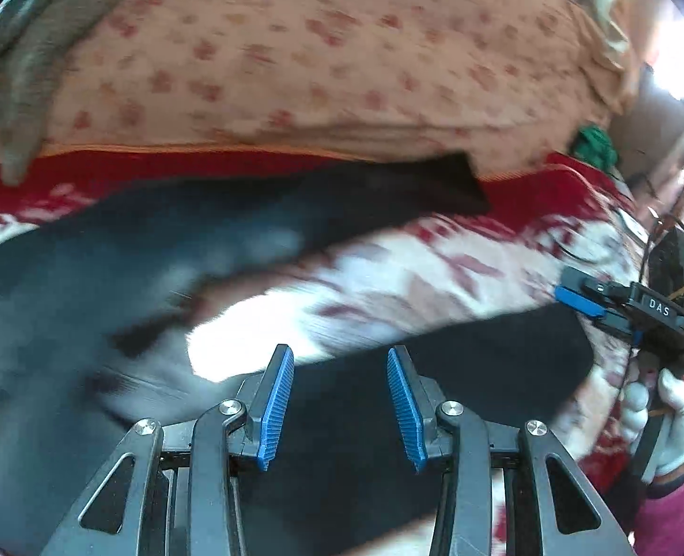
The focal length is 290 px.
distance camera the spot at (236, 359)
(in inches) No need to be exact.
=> Its depth is about 6 inches.
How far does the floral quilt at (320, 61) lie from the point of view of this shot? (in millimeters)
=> That's 277 millimeters.
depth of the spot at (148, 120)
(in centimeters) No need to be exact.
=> It's about 24 centimeters away.
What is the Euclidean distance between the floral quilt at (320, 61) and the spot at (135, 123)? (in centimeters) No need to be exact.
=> Around 23 centimeters.
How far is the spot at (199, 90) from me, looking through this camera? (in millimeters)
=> 249 millimeters from the camera.
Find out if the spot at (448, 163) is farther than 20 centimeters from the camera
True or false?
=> true
